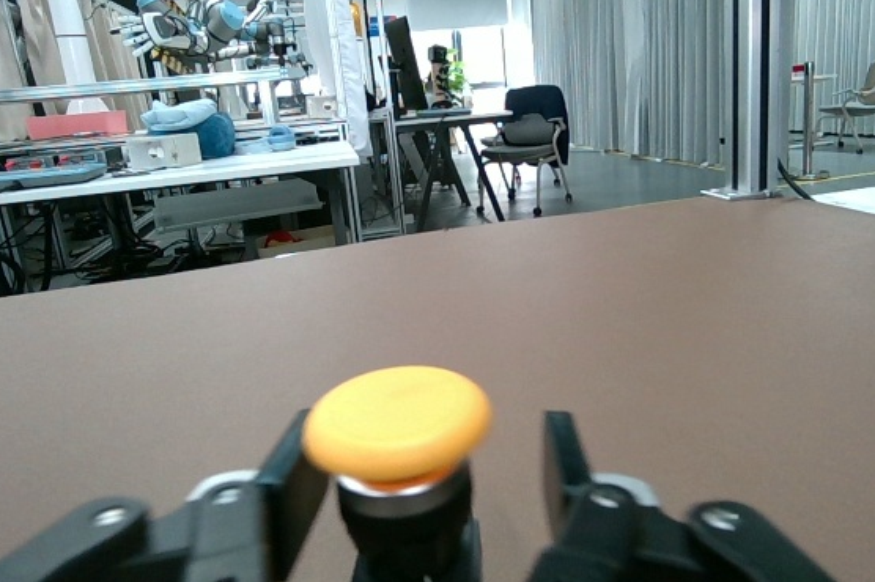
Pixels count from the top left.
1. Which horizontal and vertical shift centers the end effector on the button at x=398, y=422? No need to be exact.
3 millimeters left and 31 millimeters up, roughly.
